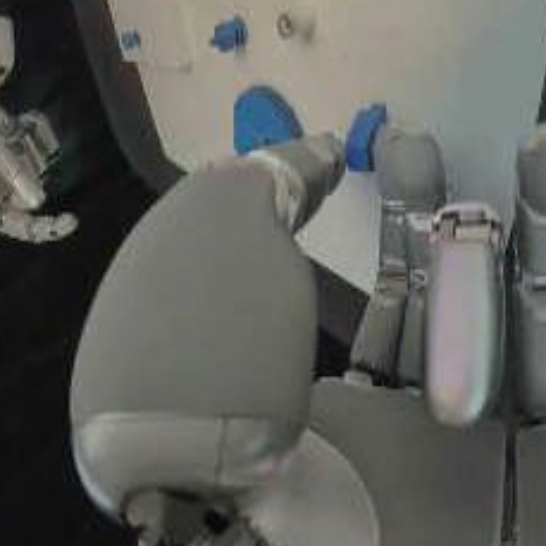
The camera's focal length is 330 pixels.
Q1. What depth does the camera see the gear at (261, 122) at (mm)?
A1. Seen from the camera, the gear at (261, 122) lies at a depth of 178 millimetres.

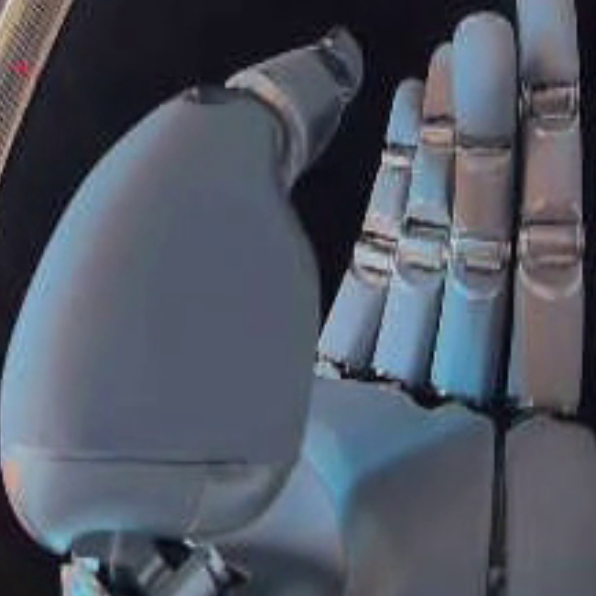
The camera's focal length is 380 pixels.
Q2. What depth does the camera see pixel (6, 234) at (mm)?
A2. Seen from the camera, pixel (6, 234) lies at a depth of 814 millimetres.

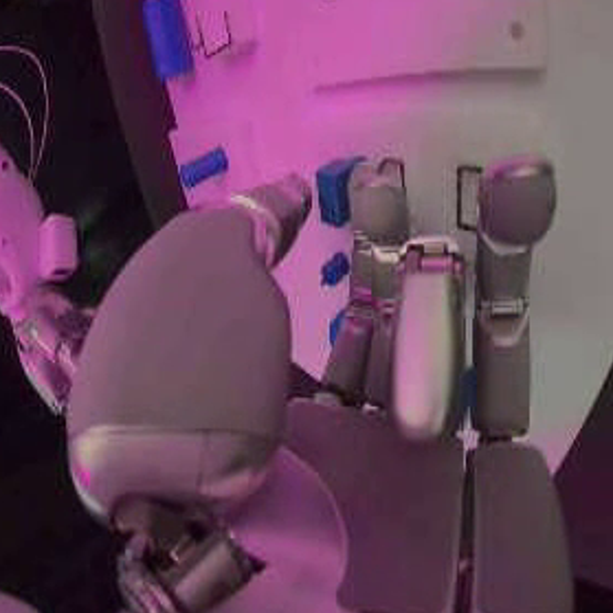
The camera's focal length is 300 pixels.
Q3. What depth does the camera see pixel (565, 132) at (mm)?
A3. Seen from the camera, pixel (565, 132) lies at a depth of 73 millimetres.

